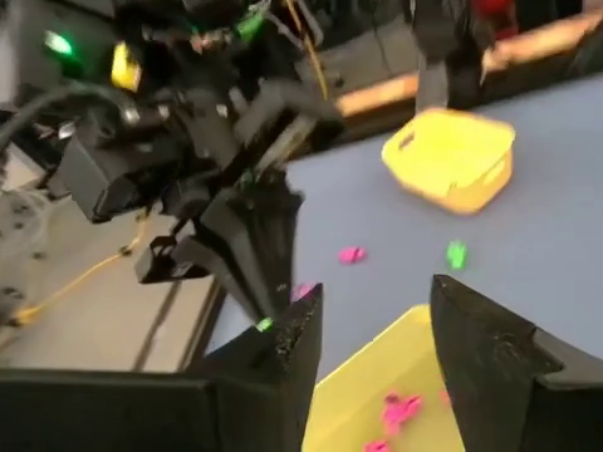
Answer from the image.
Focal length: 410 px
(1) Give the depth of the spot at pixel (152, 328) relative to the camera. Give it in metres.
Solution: 2.089
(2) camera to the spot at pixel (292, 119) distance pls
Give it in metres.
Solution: 0.214
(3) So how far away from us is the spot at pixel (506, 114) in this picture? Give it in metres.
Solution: 0.572
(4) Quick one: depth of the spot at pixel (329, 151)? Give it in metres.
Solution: 0.739
